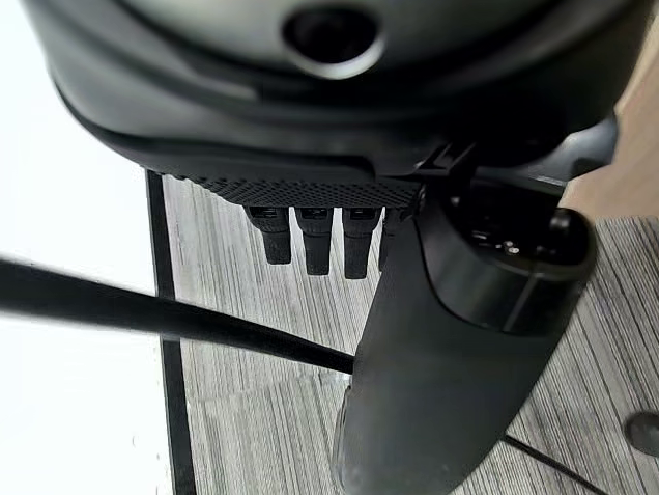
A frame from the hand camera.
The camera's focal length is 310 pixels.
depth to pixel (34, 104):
64.6 cm.
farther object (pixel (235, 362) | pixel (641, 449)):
Pixel (235, 362).
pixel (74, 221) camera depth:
63.2 cm.
